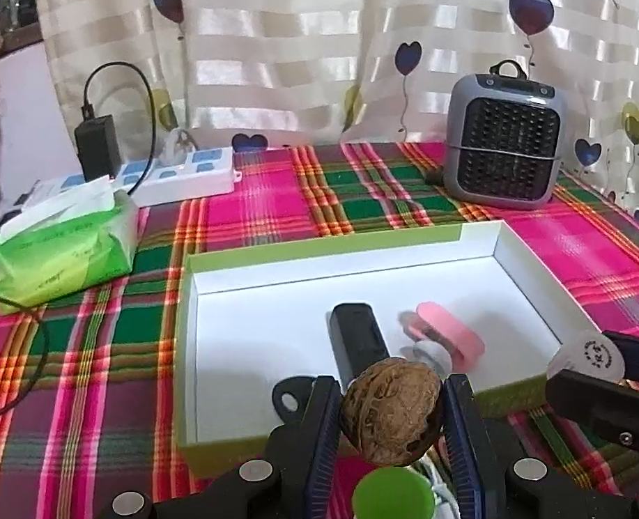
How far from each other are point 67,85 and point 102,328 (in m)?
0.340

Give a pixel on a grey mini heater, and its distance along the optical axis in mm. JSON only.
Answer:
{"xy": [506, 150], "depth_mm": 372}

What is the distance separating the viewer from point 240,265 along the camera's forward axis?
297mm

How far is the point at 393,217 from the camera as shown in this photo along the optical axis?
39.9cm

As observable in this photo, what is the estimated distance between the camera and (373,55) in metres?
0.468

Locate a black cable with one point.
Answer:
(45, 348)

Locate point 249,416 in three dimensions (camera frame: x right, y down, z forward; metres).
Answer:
(-0.041, 0.085, 0.223)

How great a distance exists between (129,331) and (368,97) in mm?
391

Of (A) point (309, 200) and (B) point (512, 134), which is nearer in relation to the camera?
(B) point (512, 134)

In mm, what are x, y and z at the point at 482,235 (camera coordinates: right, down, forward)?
(128, -20, 320)

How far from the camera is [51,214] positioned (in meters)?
0.309

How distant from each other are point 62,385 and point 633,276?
0.464 meters

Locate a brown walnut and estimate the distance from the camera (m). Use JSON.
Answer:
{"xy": [391, 418], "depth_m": 0.103}

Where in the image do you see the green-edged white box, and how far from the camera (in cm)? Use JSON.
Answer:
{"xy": [502, 244], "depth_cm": 31.9}

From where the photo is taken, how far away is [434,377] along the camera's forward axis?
112mm

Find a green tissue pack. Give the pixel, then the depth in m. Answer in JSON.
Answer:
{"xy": [63, 240], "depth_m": 0.311}

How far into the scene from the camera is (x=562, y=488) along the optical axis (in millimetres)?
62

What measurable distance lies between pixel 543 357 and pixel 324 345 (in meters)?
0.142

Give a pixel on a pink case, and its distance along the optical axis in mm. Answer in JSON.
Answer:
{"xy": [450, 333], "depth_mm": 239}

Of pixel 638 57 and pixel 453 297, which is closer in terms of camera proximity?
pixel 453 297

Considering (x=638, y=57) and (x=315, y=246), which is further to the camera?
(x=638, y=57)

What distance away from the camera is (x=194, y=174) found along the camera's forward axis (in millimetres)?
430

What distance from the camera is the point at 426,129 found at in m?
0.563
